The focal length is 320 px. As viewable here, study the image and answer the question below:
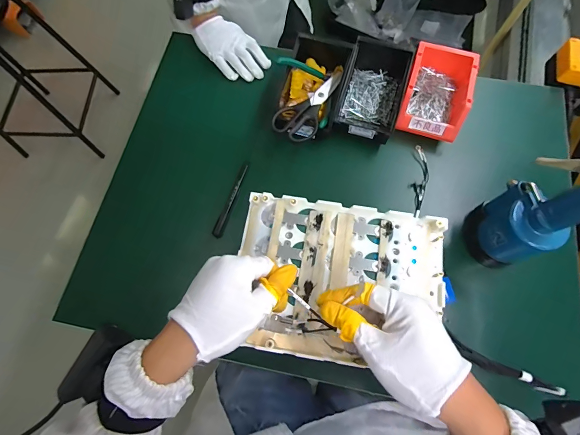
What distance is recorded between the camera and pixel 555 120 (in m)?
0.66

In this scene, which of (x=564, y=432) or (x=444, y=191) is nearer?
(x=564, y=432)

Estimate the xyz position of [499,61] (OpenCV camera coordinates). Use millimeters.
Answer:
(823, -613, 1249)

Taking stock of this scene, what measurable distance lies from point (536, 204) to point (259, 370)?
467 millimetres

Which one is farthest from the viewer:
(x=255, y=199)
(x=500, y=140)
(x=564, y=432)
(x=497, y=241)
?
(x=500, y=140)

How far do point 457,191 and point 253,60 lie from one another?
24.77 inches

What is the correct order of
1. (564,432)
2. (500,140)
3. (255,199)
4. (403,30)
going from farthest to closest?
(403,30) → (500,140) → (255,199) → (564,432)

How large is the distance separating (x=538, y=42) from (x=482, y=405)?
5.589 feet

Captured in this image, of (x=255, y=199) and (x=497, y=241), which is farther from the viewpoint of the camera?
(x=497, y=241)

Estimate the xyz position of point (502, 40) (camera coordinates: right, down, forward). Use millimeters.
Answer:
(814, -679, 1219)

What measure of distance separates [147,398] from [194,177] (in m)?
0.48

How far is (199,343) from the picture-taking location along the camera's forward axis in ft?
0.87

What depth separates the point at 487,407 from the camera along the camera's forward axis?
0.823ft

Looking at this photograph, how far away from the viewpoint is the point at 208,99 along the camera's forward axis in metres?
0.64

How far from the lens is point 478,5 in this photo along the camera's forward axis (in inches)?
64.80

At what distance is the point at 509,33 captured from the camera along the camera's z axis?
3.916 feet

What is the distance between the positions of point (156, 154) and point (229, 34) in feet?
0.92

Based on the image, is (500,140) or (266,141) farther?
(500,140)

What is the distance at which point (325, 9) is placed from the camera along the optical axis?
1503 mm

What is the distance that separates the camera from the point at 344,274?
36.4cm

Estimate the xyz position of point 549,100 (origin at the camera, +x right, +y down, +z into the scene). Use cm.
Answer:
(53.8, -24.3, 66.2)

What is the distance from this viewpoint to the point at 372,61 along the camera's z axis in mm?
644

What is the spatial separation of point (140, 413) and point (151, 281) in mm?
422
